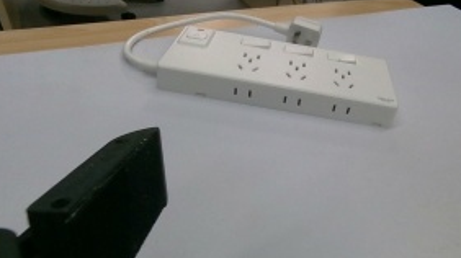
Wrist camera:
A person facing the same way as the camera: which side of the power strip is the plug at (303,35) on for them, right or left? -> right
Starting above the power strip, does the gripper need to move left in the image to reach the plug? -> no
